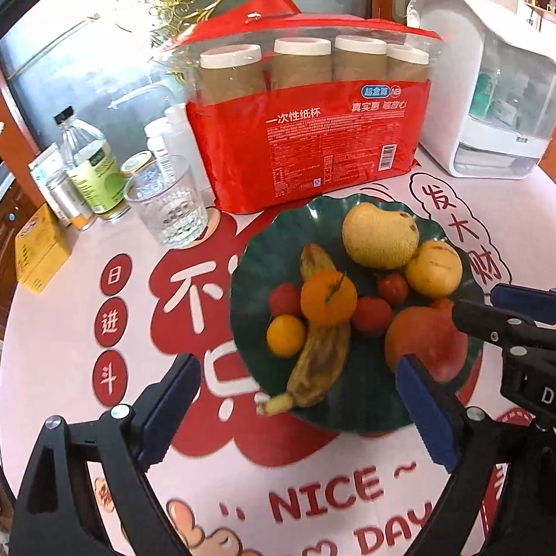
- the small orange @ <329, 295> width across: 1.5 in
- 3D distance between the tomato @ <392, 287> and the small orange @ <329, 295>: 3.3 in
